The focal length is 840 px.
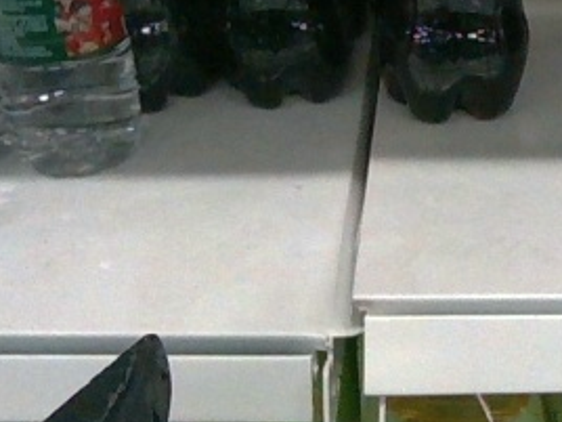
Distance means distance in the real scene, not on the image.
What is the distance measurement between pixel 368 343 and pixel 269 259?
0.242 ft

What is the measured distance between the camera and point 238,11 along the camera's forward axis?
44.9 cm

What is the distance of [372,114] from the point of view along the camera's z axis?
468 mm

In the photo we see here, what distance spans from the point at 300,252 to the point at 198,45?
163 mm

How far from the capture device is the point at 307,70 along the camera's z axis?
46.2 cm

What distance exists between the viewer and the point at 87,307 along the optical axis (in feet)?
1.146

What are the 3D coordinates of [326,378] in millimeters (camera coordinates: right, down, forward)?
(18, 63, 320)

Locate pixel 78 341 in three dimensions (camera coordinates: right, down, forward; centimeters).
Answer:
(-7.5, 4.9, 33.8)

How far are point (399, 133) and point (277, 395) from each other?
16.0 centimetres

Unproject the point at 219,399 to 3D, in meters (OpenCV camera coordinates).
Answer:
(-0.022, 0.071, 0.331)

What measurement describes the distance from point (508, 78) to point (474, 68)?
2.0cm

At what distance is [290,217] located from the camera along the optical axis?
390mm

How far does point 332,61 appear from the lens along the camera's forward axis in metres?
0.465

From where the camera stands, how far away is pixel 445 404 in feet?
1.291

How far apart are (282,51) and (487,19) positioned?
11.5cm

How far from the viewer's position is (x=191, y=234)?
385 mm

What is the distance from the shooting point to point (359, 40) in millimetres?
527

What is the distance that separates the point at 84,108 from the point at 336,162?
4.79 inches
